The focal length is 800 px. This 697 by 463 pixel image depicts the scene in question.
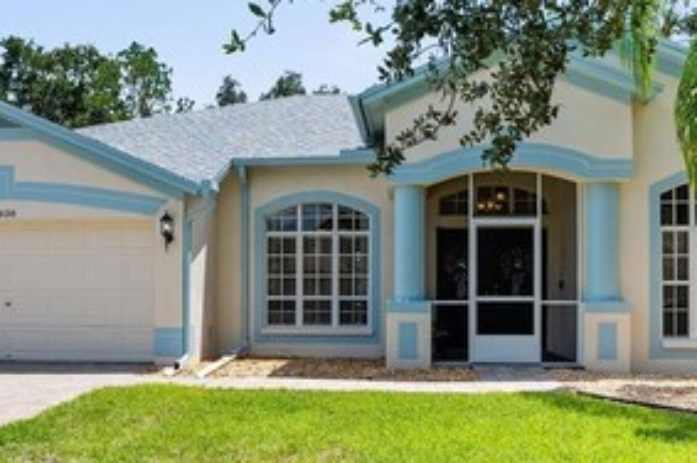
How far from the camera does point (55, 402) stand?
10.2 m

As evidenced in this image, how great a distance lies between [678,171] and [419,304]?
16.2ft

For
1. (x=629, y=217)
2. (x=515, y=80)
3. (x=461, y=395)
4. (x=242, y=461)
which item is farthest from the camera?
(x=629, y=217)

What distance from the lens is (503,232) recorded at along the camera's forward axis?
48.4 ft

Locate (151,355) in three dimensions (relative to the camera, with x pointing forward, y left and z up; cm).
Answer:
(1414, 353, -224)

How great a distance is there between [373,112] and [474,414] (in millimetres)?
6531

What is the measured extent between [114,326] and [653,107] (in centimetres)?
1024

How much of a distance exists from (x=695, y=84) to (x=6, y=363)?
12.2 metres

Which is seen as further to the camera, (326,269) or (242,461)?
(326,269)

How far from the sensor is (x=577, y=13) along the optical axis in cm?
550

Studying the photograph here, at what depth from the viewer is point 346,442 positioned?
760cm

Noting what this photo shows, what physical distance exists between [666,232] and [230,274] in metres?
7.95

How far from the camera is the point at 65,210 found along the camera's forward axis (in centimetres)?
1435

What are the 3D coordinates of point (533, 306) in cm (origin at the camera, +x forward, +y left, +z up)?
(1429, -329, -136)

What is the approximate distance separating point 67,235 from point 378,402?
24.9 feet

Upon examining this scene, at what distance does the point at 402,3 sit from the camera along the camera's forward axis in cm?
491

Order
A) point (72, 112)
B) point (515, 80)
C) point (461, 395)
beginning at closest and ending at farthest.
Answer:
1. point (515, 80)
2. point (461, 395)
3. point (72, 112)

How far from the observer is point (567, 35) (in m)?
5.50

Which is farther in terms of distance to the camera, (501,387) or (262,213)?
(262,213)

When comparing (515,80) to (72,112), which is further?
(72,112)

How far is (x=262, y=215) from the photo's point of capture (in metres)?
15.5

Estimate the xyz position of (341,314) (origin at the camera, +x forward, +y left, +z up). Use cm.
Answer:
(1523, 15, -160)

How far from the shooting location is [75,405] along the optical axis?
9628 mm
